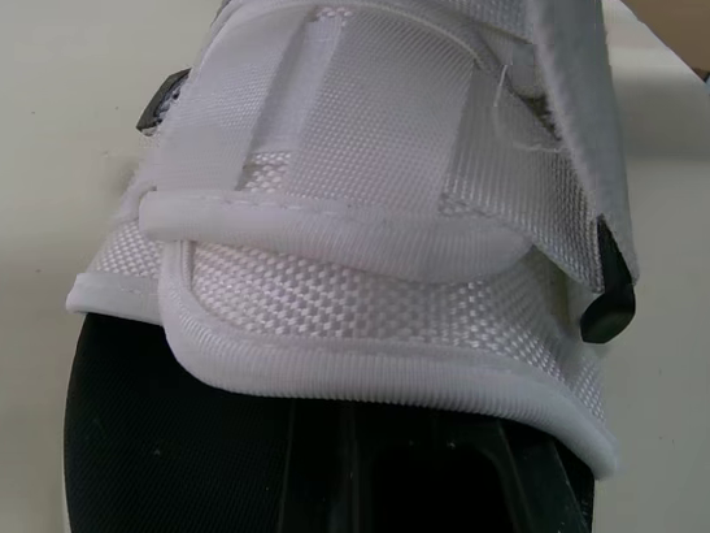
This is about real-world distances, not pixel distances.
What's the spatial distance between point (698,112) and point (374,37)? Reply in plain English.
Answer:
That's roughly 20.7 cm.
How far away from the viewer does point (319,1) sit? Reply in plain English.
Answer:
Roughly 7.4 cm from the viewpoint.
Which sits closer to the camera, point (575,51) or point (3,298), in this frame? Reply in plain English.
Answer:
Point (575,51), I think.
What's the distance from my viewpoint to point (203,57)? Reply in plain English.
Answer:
Roughly 8.5 cm.
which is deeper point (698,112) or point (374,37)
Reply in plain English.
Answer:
The farther one is point (698,112).
